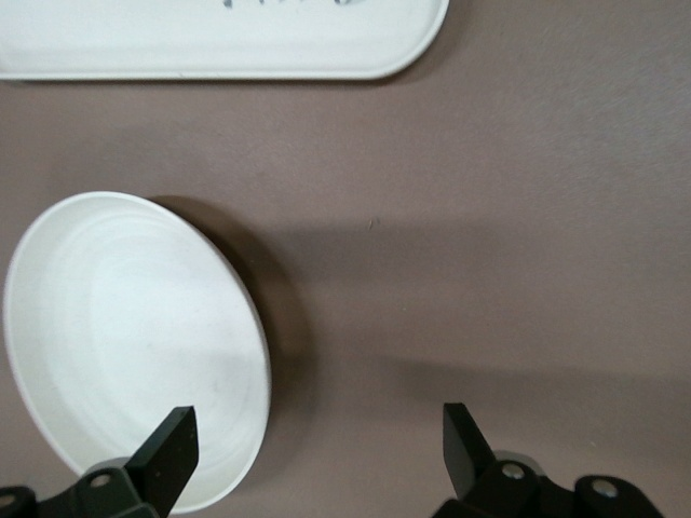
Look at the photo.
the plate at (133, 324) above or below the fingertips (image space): above
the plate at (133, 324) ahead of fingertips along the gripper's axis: 4 inches
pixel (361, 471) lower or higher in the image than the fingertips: lower
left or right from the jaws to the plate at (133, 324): left
